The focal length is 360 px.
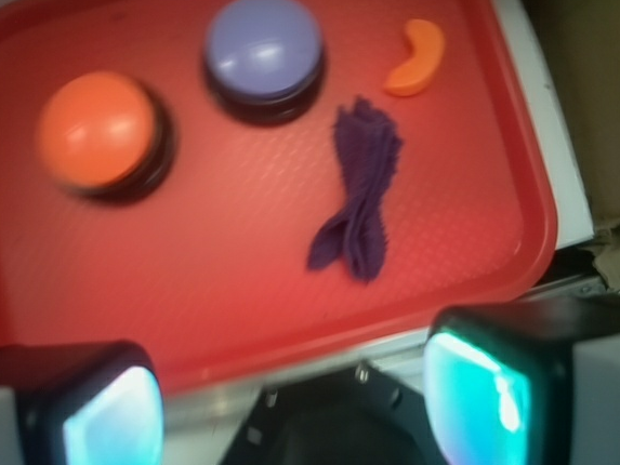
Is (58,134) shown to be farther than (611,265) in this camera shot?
No

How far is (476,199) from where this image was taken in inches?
10.43

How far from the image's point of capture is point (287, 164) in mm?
255

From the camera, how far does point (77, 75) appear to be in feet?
0.808

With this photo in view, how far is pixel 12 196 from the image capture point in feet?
0.777

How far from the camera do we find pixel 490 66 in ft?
0.872

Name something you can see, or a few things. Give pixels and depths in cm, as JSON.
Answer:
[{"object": "dark purple-blue terry rag", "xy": [360, 193], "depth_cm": 24.7}, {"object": "purple button", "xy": [263, 50], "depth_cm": 21.8}, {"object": "red tray", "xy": [186, 307], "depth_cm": 24.2}, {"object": "orange-topped button", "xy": [96, 132], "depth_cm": 21.1}]

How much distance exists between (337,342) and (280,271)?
2.41 inches

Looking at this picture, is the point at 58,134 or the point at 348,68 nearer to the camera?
the point at 58,134

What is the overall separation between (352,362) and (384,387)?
0.088 feet

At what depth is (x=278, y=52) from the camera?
219 mm

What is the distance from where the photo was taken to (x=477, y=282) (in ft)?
0.849

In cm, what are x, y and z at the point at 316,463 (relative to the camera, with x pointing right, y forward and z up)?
(0.4, 19.4, -12.9)

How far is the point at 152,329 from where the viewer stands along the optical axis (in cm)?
23.9

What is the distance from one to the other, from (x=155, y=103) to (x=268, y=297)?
0.501 ft

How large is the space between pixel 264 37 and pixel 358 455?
0.254 metres

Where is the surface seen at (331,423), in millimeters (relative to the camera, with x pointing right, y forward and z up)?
(14, 221, -121)
